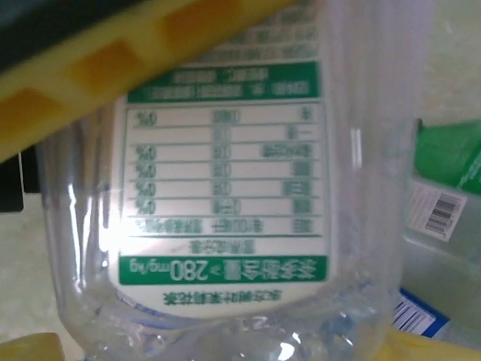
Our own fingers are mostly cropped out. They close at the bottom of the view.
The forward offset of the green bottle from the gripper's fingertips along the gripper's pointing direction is 154mm.
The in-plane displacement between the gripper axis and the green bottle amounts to 162mm right and 8mm up.
